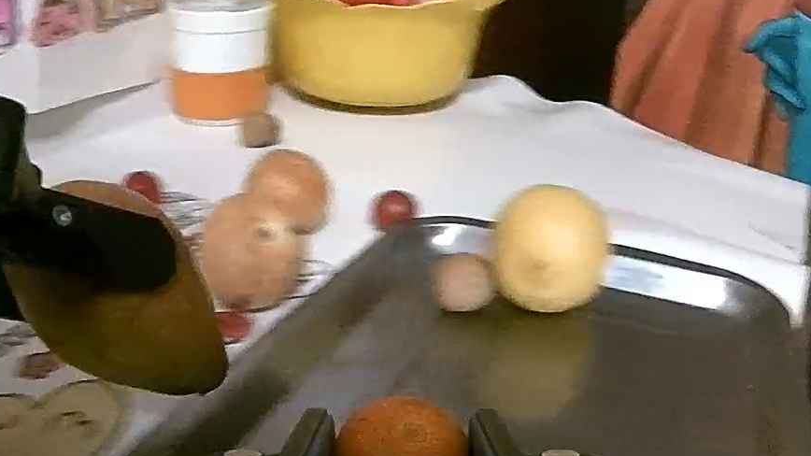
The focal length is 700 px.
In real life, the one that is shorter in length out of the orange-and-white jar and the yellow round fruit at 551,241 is the yellow round fruit.
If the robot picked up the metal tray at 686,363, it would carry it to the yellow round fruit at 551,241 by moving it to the left in the frame.
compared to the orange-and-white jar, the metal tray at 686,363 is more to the right in this shot.
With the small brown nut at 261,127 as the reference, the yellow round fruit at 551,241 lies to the right in the picture.
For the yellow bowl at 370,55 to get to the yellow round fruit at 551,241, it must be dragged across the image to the right.
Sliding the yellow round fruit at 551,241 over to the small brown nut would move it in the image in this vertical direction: up.
